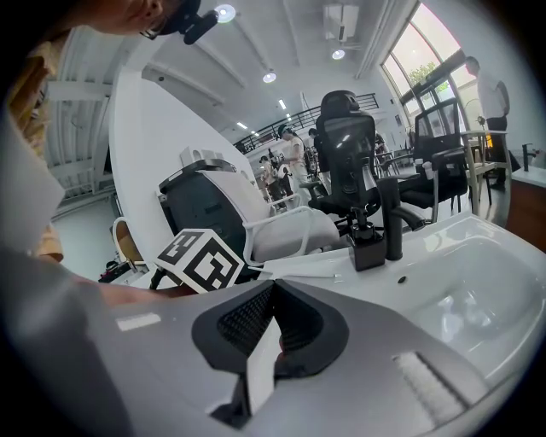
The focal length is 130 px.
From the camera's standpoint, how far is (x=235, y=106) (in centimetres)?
434.1

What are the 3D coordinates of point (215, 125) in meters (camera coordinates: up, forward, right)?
(4.029, 4.716, -2.615)

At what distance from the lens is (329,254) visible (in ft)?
1.061

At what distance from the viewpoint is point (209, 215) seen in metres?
0.801

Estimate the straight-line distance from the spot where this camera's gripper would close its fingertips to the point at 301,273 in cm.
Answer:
23.3

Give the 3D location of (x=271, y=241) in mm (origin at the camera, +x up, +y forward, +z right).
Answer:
(-123, 611, -13)

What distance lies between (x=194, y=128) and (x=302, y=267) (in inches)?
131.75

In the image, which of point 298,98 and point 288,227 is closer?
point 288,227

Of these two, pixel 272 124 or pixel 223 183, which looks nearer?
pixel 223 183

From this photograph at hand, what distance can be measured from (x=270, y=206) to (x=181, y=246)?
0.898 metres

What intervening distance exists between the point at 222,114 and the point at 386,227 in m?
6.674

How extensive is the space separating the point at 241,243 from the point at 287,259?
54.4 centimetres

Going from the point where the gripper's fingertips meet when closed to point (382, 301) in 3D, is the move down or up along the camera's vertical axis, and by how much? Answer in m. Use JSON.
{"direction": "down", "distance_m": 0.103}

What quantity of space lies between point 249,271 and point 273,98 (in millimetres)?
6289

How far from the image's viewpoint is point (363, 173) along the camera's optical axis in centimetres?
69.7

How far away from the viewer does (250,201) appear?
74.9 cm

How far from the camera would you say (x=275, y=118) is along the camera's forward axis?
196.98 inches

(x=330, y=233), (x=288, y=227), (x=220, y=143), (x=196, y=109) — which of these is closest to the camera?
(x=330, y=233)

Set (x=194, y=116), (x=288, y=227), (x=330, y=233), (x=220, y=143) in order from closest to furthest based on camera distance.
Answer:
(x=330, y=233), (x=288, y=227), (x=194, y=116), (x=220, y=143)

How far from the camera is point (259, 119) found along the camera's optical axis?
4.992m

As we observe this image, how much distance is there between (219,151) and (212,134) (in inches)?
20.10

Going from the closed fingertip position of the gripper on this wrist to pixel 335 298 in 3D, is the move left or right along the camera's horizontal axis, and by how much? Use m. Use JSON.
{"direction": "right", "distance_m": 0.045}

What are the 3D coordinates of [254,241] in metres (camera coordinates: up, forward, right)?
(-0.131, 0.673, -0.105)

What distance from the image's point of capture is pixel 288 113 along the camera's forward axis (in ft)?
15.912

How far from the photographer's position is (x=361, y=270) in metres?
0.232

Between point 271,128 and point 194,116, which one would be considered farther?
point 271,128

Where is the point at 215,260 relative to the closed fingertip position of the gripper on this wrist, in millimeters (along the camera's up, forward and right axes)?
(4, 26, -59)
